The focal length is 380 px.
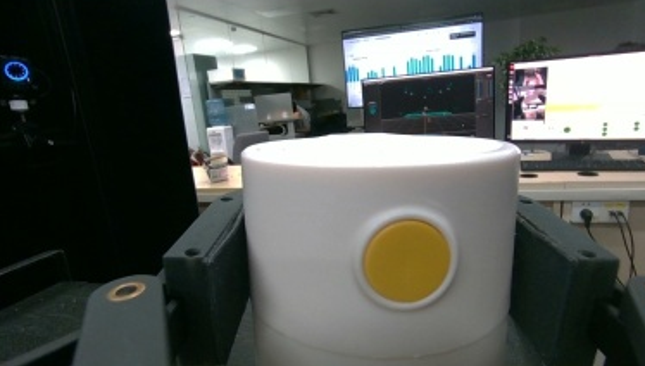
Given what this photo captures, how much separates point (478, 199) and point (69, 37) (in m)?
1.376

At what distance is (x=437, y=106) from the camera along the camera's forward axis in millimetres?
1718

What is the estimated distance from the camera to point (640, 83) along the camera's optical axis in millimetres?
1397

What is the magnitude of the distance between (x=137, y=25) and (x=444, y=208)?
1.465m

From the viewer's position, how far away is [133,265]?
131.9 cm

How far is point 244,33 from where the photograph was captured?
530.1 centimetres

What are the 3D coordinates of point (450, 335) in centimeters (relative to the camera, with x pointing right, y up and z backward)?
(2.3, -2.7, -6.5)

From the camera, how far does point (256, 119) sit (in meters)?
5.255

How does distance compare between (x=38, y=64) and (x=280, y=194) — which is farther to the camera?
(x=38, y=64)

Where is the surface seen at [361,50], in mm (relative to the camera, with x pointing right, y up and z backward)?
(475, 1592, -4533)

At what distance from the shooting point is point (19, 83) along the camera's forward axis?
3.446ft

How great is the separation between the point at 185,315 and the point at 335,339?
1.12 inches

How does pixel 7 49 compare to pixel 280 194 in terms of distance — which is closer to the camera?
pixel 280 194

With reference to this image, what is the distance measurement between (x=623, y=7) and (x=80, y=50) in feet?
18.437

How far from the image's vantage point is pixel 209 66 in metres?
4.925

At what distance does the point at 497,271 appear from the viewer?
6.9cm

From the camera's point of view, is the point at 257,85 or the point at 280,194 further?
the point at 257,85

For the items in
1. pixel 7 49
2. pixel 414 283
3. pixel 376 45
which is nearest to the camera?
pixel 414 283

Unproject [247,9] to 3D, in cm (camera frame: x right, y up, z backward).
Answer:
(-102.6, 239.0, -523.4)

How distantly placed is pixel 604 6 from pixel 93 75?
556.1 cm

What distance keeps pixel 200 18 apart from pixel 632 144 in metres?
4.724

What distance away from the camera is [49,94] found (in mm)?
1120

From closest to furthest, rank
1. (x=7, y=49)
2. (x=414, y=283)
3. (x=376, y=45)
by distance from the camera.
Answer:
(x=414, y=283), (x=7, y=49), (x=376, y=45)
